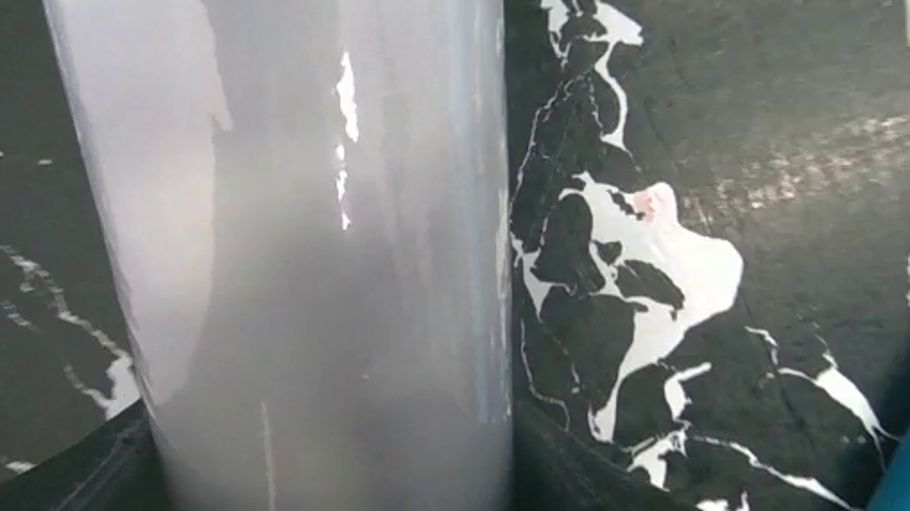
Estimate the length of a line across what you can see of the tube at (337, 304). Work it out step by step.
Real size ≈ 5.2 cm
Opposite edges: (127, 312), (508, 298)
Size in pixels = √((508 − 127)² + (312 − 298)²) = 381 px
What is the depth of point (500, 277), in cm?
10.9
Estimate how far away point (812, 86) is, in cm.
13.4
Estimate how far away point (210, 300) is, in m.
0.095
